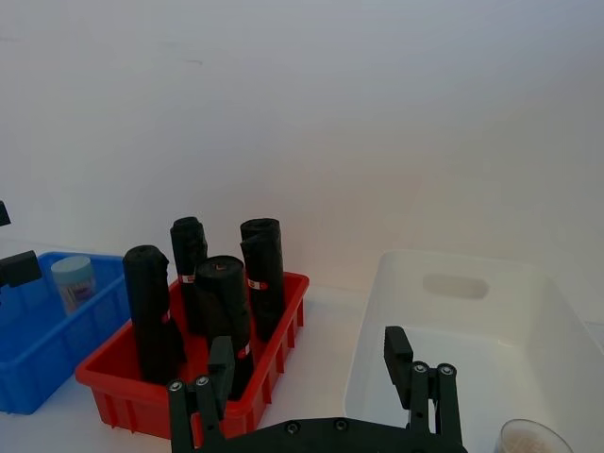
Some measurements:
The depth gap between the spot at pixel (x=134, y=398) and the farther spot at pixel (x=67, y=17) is 25 cm.
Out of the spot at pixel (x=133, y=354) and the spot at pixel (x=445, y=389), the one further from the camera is the spot at pixel (x=133, y=354).
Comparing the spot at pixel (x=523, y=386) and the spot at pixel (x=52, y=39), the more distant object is the spot at pixel (x=52, y=39).
